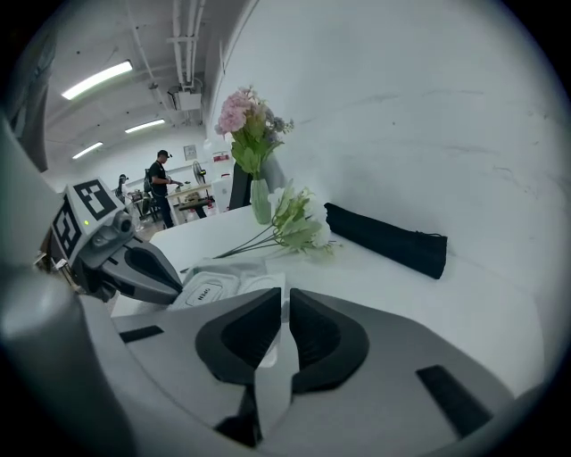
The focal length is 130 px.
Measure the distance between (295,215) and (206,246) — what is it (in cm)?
23.9

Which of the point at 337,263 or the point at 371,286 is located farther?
the point at 337,263

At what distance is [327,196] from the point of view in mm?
435

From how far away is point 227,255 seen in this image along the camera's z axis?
9.43 inches

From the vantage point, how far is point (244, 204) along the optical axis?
27.12 inches

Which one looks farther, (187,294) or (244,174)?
(244,174)

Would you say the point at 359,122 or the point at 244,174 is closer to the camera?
the point at 359,122

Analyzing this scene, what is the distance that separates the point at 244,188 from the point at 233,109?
0.507m

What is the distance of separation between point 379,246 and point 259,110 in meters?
0.348

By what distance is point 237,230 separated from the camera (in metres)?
0.368

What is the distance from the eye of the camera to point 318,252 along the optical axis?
0.831 ft

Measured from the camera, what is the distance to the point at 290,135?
0.492 meters

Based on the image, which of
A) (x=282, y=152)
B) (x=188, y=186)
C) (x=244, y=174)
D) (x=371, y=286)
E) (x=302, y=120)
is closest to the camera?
(x=371, y=286)

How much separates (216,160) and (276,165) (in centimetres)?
109.1

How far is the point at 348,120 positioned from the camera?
28.1 cm

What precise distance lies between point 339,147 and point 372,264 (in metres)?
0.316

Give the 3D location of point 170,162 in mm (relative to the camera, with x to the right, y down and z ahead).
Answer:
(-4371, -2370, 3894)

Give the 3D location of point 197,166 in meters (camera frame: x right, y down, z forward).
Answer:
(-2.554, -1.698, 3.282)

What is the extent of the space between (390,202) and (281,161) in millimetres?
501

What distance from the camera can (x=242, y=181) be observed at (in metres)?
0.717

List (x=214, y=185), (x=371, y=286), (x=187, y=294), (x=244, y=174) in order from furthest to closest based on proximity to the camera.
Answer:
(x=214, y=185)
(x=244, y=174)
(x=371, y=286)
(x=187, y=294)

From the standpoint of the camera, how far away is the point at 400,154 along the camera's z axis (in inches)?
8.40

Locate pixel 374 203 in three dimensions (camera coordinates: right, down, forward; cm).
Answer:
(22.0, -5.7, 30.3)
